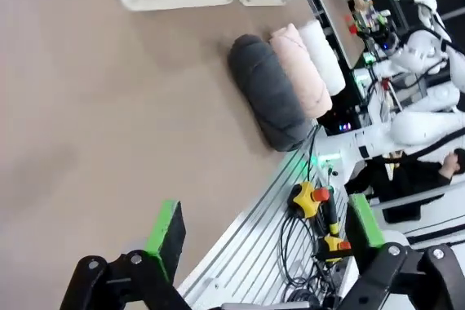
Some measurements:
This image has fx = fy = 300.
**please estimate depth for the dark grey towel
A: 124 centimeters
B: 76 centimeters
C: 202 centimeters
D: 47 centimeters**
D

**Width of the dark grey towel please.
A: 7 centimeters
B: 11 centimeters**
A

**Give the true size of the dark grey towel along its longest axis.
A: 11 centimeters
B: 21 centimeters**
B

